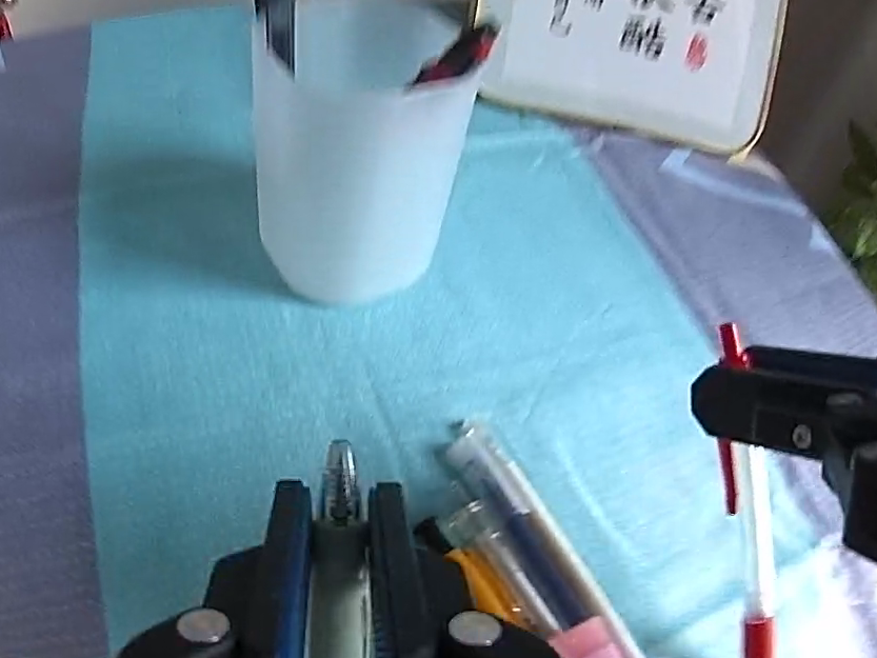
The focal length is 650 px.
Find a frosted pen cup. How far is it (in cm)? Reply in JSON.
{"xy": [357, 154], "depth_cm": 19.0}
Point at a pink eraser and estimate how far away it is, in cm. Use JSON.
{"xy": [585, 643], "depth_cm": 15.8}
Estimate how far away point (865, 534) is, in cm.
7.6
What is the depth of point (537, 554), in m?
0.189
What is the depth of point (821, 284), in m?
0.285
